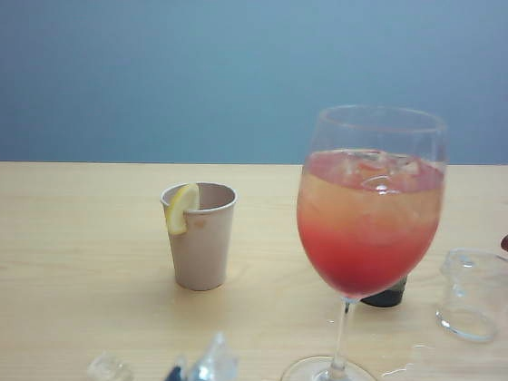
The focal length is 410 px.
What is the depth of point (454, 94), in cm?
75.9
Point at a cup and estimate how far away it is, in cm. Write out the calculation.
Pixel: (198, 249)
Opposite edges: (192, 288), (207, 182)
Size in pixels = sqrt((207 - 192)**2 + (288 - 182)**2) = 107 px
Physical size ~ 11.2 cm
Distance from the camera = focal length * physical size / size in pixels = 410 * 11.2 / 107 = 42.9 cm
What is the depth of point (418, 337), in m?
0.362
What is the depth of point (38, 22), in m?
0.691
